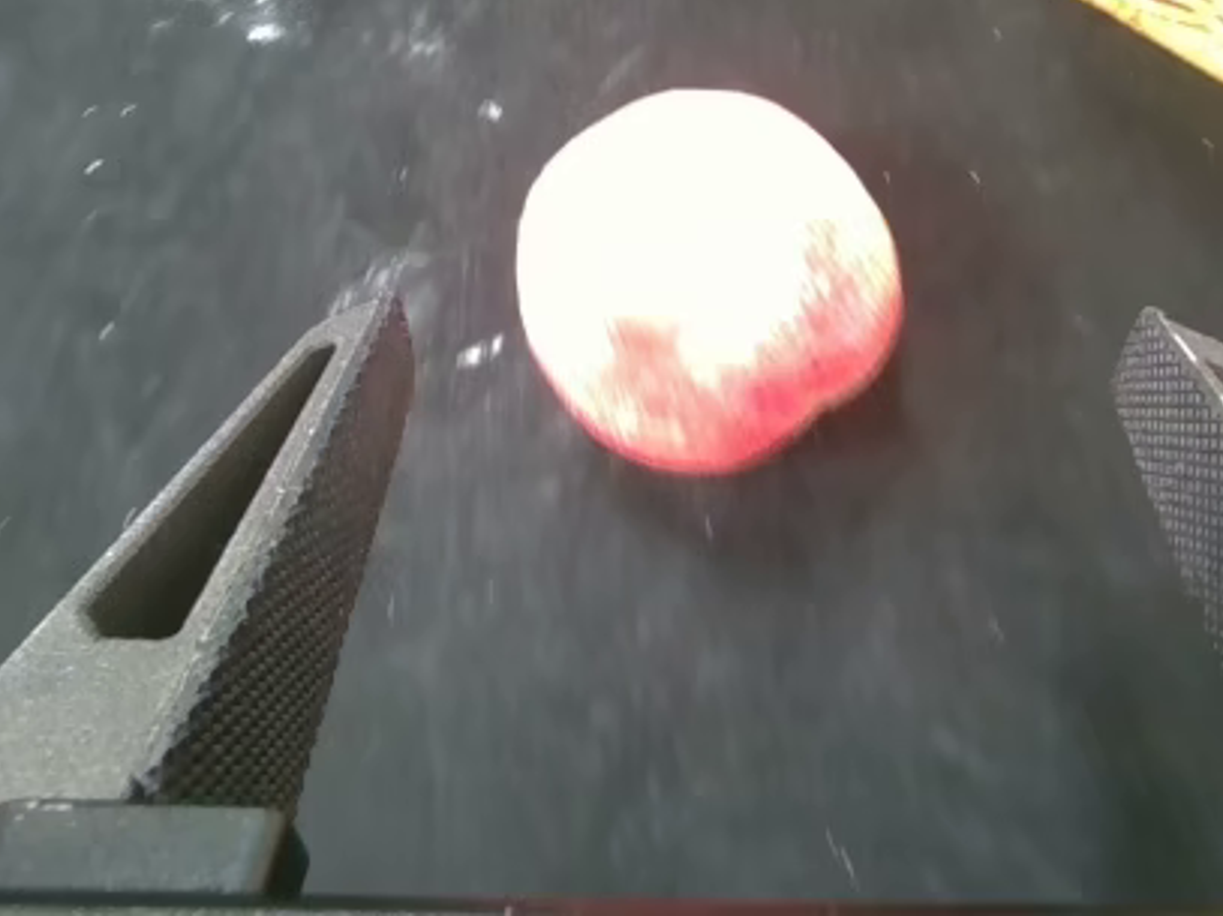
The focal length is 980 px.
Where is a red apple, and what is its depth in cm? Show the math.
Position in the image: (707, 256)
Edge pixels: (600, 124), (803, 429)
Size in pixels = √((803 − 600)² + (429 − 124)²) = 366 px
Real size ≈ 6.2 cm
Depth = focal length × real size / size in pixels = 980 × 6.2 / 366 = 16.6 cm
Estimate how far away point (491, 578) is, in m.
0.22
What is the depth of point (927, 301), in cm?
20.9
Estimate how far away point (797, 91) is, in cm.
21.9
